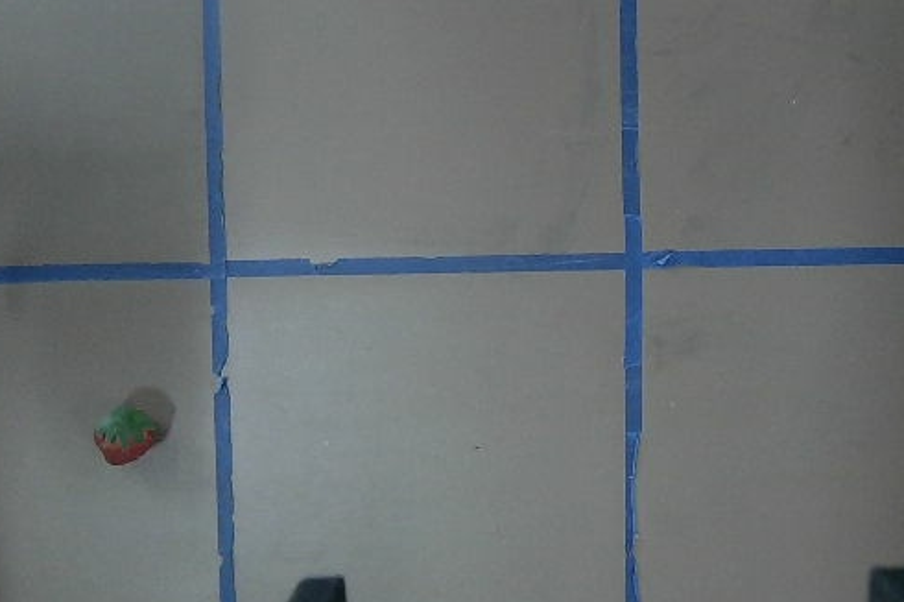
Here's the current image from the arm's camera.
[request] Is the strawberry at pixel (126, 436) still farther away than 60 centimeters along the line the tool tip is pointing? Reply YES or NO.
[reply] NO.
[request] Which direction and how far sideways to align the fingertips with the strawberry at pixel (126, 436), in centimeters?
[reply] 24.8 centimeters left.
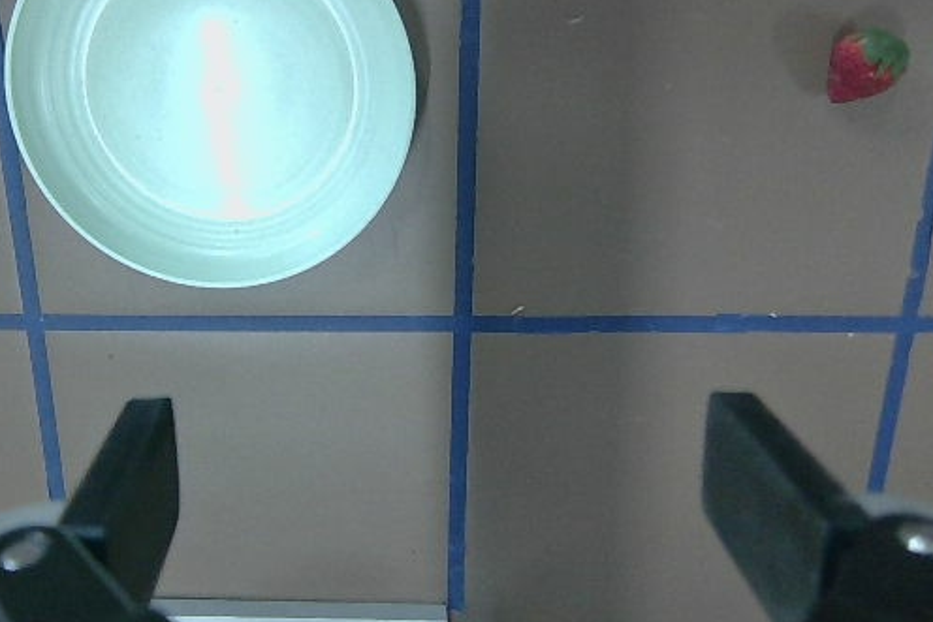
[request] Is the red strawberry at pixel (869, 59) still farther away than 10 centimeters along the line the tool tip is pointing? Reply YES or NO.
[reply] YES.
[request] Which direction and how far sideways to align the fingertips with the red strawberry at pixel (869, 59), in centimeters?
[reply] 20.9 centimeters right.
